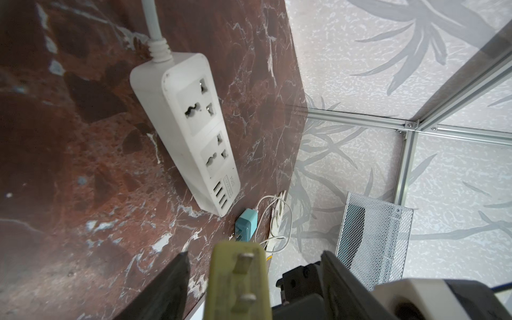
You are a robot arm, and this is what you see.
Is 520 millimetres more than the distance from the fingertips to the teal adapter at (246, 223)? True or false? True
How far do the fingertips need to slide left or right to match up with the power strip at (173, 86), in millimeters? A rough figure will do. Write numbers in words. Fifty-four millimetres to the left
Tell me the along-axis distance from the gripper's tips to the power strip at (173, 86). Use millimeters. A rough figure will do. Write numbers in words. Sixty-three millimetres
